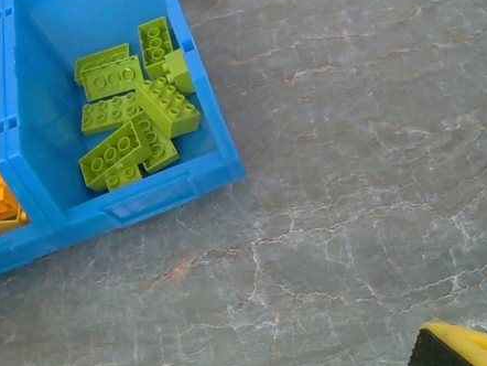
**Robot gripper question: is the green brick at column 105, row 115 within 0.69m of the fingertips in a straight line?
A. Yes B. No**
A.

**What should the robot do to move the green lego at column 175, row 117 to where the green brick at column 105, row 115 is? Give the distances along the camera's left/right, up/down and forward/back.
A. right: 0.072m, up: 0.009m, forward: 0.049m B. left: 0.072m, up: 0.009m, forward: 0.049m**
B.

**Is the Euclidean distance from the gripper fingertips to the small green block at column 119, row 76 at most 0.91m?
A. No B. Yes**
B.

